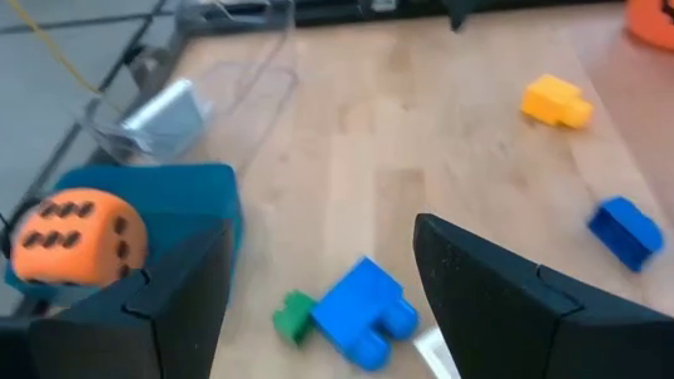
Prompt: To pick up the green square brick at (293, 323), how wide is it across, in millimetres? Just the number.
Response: 26

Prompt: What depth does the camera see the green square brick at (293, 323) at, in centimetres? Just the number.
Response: 29.8

